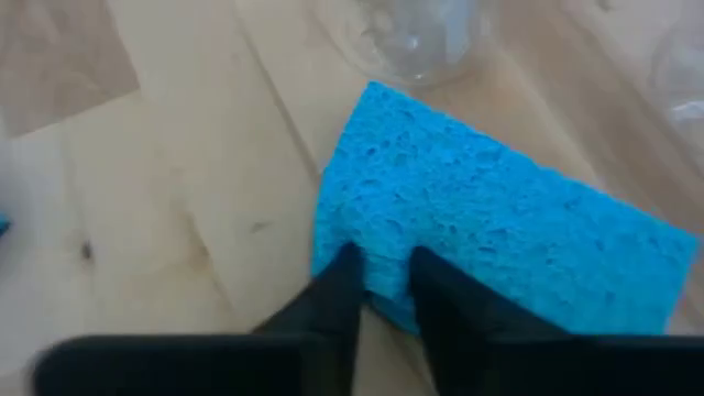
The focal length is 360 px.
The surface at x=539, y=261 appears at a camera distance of 8.9 centimetres.
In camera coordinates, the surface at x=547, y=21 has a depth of 10.8 centimetres.
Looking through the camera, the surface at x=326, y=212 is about 9.9 centimetres away.
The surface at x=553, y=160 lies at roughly 10.3 centimetres from the camera.
